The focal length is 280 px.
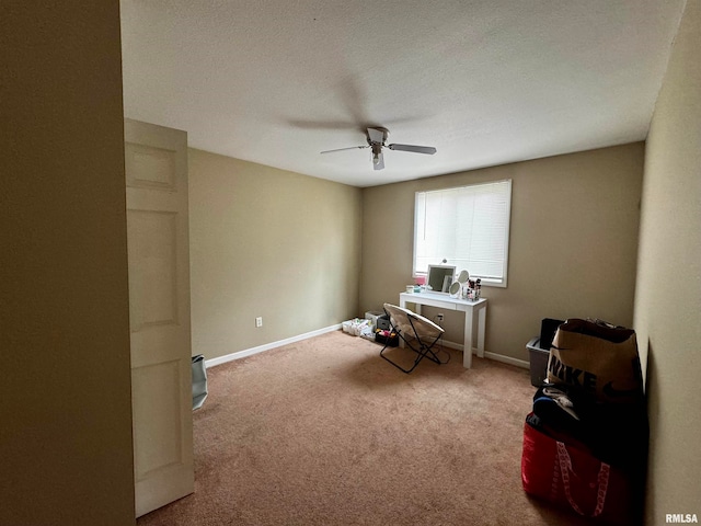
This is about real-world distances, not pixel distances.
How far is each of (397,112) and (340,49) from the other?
77 centimetres

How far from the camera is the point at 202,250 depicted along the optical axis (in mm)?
3061

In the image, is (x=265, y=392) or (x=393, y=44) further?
(x=265, y=392)

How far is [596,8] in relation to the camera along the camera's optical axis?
1.16 meters

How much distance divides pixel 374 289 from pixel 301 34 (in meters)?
3.75

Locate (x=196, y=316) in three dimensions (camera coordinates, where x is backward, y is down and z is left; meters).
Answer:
(-3.02, 0.57, 1.65)

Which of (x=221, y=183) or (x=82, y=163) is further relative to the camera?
(x=221, y=183)

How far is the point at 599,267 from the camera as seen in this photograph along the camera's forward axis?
274 centimetres

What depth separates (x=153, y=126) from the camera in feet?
4.49

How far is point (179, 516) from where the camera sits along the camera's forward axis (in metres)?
1.43

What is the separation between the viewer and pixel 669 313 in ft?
3.80

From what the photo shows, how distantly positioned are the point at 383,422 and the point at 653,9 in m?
2.68

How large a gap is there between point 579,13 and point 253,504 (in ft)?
9.12

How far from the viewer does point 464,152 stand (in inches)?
116

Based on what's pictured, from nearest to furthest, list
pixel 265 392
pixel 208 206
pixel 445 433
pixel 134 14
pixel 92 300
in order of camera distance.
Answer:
pixel 92 300 → pixel 134 14 → pixel 445 433 → pixel 265 392 → pixel 208 206

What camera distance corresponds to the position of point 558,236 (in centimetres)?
296

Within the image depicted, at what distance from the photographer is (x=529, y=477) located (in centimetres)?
155

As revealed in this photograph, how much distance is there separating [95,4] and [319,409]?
2.51 metres

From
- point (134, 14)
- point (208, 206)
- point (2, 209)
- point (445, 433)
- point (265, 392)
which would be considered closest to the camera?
point (2, 209)

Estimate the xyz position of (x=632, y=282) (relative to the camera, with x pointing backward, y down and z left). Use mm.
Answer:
(-2588, 176, -2584)

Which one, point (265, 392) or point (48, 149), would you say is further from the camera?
point (265, 392)

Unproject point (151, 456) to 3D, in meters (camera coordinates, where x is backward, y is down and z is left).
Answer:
(-1.44, 0.99, 1.01)

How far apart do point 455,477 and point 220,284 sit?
2799 millimetres
